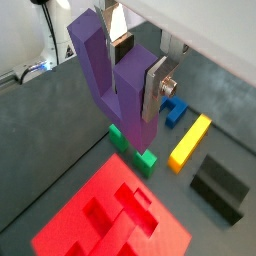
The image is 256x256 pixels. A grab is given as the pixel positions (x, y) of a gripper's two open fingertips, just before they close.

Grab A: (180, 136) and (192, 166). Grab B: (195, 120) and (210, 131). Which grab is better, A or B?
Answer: A

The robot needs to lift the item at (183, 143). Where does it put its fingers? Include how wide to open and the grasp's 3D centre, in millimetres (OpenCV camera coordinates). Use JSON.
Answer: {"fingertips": [[181, 137], [197, 151]], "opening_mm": 58, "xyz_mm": [212, 37, 513]}

